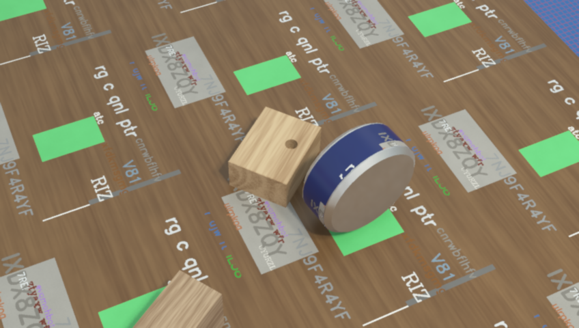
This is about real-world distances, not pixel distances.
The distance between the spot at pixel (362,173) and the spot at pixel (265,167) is 0.092 metres.
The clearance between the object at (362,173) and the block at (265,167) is 0.016 metres.
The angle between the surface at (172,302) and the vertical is 90 deg.
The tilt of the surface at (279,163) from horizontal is 0 deg.
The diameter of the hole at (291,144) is 0.010 metres.
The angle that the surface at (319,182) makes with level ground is 61 deg.
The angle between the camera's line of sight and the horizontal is 51 deg.
